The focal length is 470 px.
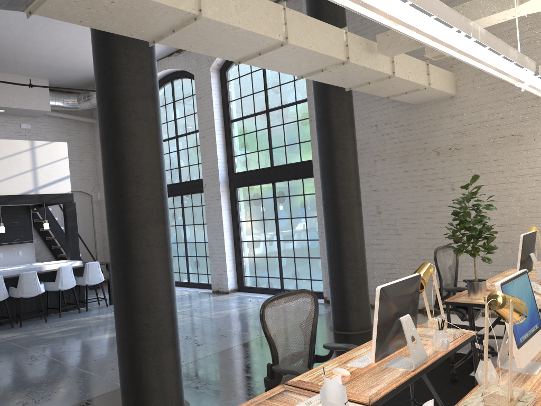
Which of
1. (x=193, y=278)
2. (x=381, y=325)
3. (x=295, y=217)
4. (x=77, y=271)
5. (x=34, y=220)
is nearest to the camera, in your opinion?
(x=381, y=325)

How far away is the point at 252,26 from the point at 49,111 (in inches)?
394

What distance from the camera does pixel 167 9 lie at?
9.92ft

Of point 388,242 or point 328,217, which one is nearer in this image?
point 328,217

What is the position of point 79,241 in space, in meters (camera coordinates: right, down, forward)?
(-5.31, 0.88, 13.03)

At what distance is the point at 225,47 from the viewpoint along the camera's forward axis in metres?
3.78

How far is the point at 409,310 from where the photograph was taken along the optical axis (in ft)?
8.82

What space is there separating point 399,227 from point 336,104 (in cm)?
219

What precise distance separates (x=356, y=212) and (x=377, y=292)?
371cm

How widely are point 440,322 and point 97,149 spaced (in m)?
12.1

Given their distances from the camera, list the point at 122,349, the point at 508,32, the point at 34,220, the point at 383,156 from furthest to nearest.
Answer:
the point at 34,220 > the point at 383,156 > the point at 508,32 > the point at 122,349

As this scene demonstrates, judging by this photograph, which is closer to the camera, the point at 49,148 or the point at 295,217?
the point at 295,217

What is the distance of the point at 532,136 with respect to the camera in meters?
5.75

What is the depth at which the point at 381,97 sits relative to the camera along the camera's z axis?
712cm

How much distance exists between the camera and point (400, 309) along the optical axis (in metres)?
2.61

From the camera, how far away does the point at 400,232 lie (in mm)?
7027

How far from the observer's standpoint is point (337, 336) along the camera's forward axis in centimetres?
594

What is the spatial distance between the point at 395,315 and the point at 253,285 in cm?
730

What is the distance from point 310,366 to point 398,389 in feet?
3.55

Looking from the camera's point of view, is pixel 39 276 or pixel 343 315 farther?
pixel 39 276

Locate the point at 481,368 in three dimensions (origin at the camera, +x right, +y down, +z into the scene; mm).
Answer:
(1016, 764, 2261)

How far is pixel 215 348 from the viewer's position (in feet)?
19.3

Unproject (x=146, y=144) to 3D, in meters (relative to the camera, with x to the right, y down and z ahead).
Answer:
(-1.03, -0.55, 3.88)
